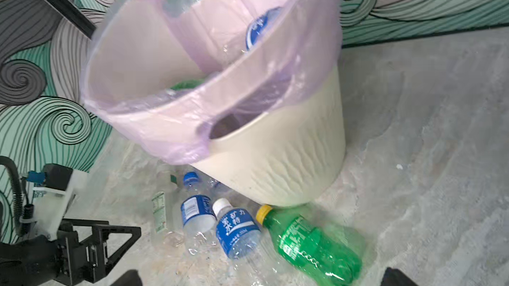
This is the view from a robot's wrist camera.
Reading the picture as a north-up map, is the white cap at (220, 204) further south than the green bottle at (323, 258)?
No

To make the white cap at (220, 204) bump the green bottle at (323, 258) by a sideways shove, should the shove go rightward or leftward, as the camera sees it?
Rightward

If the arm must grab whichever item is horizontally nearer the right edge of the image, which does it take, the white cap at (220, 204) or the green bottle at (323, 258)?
The green bottle

